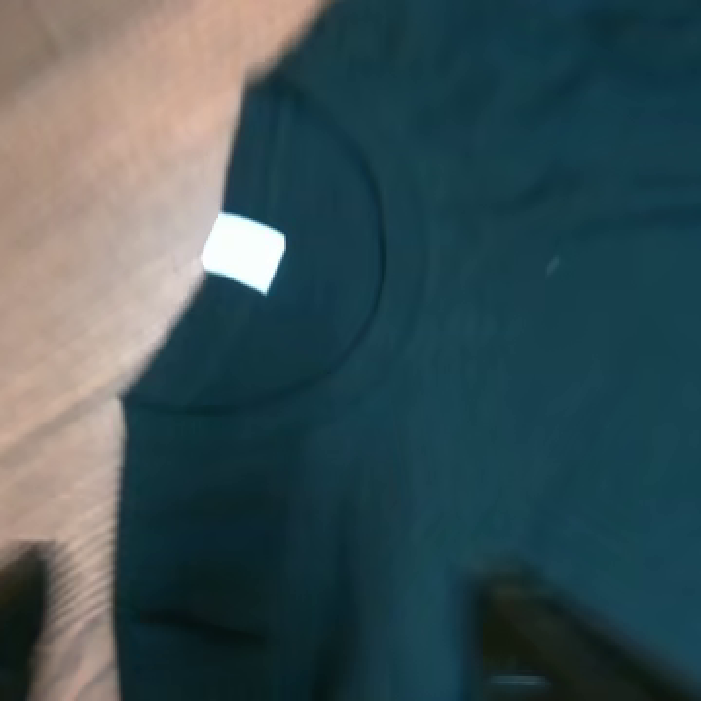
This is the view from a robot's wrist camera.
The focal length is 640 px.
how far is the hand from the black garment at (548, 372) at the finger tips
Answer in mm.
About 262 mm
